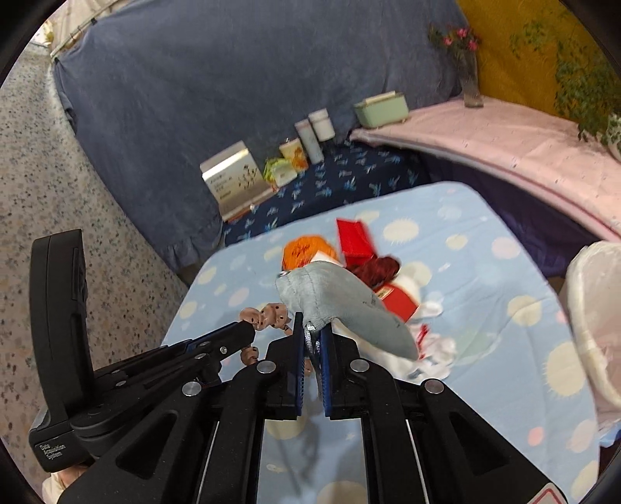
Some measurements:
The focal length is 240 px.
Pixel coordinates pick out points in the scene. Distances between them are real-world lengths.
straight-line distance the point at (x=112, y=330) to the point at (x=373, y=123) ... 1.10 meters.
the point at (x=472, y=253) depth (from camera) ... 0.28 meters.
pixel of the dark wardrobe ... Not visible.
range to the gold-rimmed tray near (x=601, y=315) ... No gold-rimmed tray in this image.
